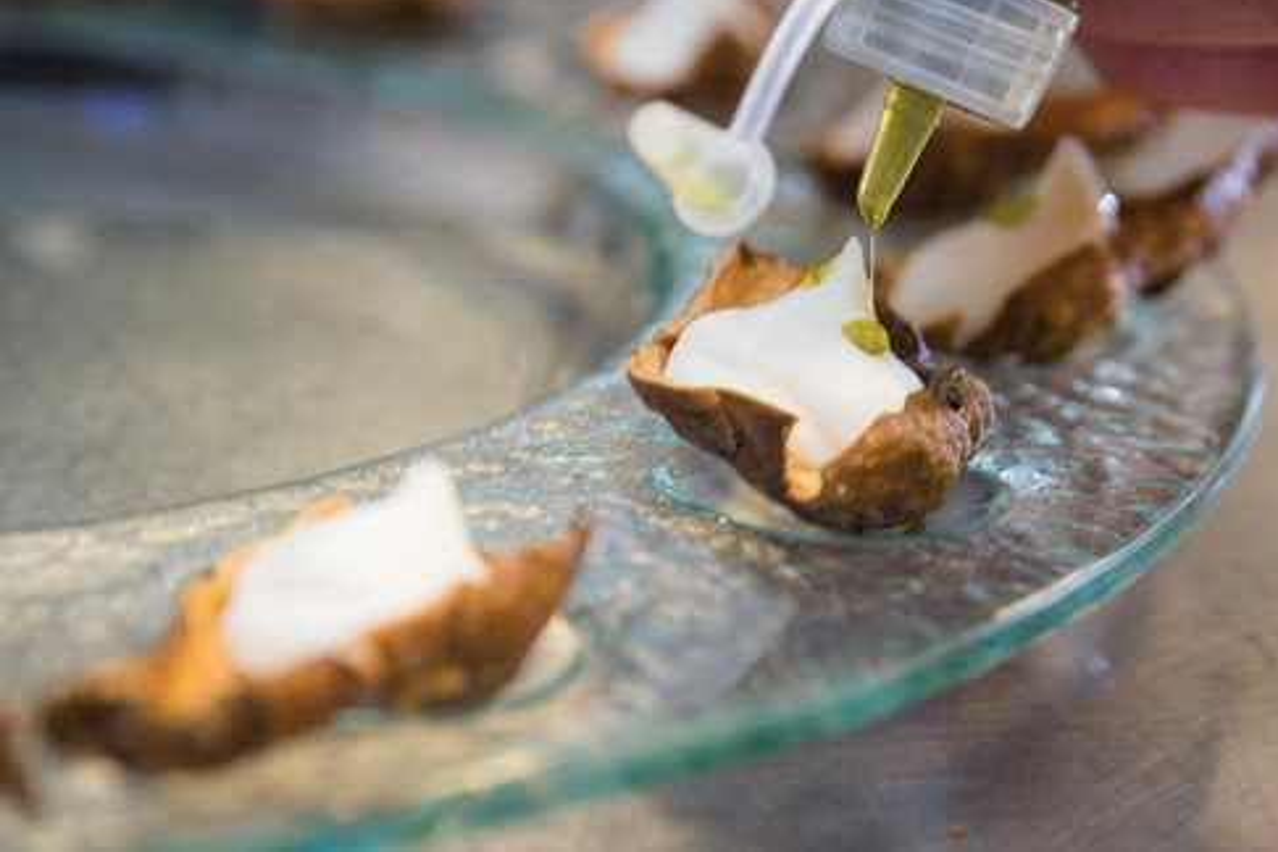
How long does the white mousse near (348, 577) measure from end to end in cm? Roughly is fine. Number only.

4

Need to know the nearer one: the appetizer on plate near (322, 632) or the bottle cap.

appetizer on plate

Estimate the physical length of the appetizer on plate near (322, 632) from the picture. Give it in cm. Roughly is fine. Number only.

8

